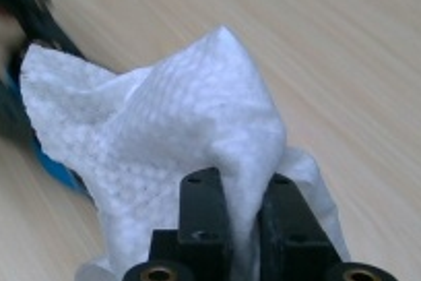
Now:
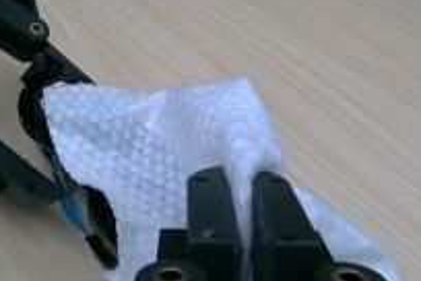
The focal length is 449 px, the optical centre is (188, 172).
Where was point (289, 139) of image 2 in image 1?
[311, 76]
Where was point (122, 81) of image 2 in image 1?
[162, 29]
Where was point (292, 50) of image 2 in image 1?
out of view
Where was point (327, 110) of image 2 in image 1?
[350, 49]
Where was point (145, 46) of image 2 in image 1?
out of view
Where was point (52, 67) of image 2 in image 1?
moved
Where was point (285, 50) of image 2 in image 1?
out of view
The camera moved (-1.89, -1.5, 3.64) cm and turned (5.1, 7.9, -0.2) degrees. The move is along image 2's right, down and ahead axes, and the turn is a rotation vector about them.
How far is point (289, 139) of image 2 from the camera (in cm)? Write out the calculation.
In image 1: (311, 76)
Lens distortion: small
Without the rotation = (311, 76) rotated by (-5.1, -7.9, 0.2) degrees = (245, 120)
Shift in x = 245 - 289 = -44 px
Pixels from centre = 245 - 188 = 57 px
Depth = (focal length * move right - pixels from centre * move ahead) / shift = (449 * (-1.89) - 57 * 3.64) / (-44) = (-848.61 - 207.48) / (-44) = -1056.09 / (-44) = 24.0 cm
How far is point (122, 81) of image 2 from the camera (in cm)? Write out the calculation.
In image 1: (162, 29)
Lens distortion: small
Without the rotation = (162, 29) rotated by (-5.1, -7.9, 0.2) degrees = (101, 70)
Shift in x = 101 - 122 = -21 px
Pixels from centre = 101 - 188 = -87 px
Depth = (focal length * move right - pixels from centre * move ahead) / shift = (449 * (-1.89) - (-87) * 3.64) / (-21) = (-848.61 - (-316.68)) / (-21) = -531.93 / (-21) = 25.3 cm
